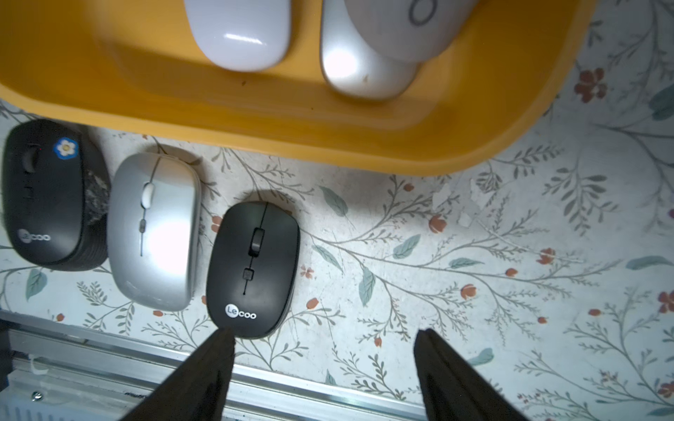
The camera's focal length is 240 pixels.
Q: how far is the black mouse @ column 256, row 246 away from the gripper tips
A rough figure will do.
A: The gap is 8 cm.
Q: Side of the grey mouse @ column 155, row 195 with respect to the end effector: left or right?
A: The grey mouse @ column 155, row 195? left.
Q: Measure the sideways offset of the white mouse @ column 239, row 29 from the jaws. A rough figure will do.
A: Best guess: 5 cm left.
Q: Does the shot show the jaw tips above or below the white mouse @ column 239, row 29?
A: The jaw tips appear below the white mouse @ column 239, row 29 in the shot.
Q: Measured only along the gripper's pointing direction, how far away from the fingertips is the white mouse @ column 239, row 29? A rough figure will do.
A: Around 8 cm forward.
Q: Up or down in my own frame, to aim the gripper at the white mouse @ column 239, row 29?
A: It's up in the gripper's frame.
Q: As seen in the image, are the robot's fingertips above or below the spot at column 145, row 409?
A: The robot's fingertips appear above the spot at column 145, row 409 in the image.
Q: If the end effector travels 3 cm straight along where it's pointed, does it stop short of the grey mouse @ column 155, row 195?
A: Yep
